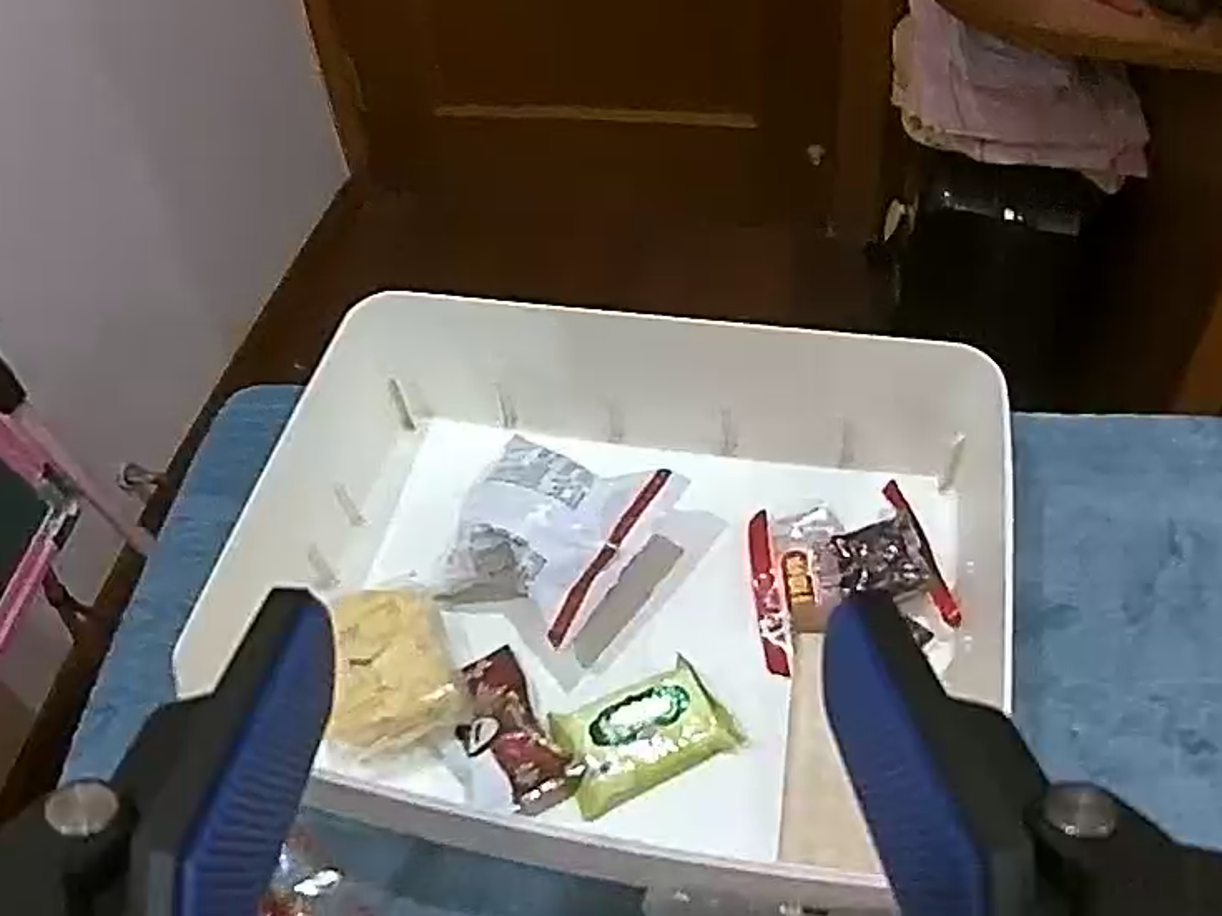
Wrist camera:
**Please give distance of the blue cloth at [1207, 662] from the green packet at [650, 732].
[a] 5 inches [b] 7 inches [c] 10 inches**
[c]

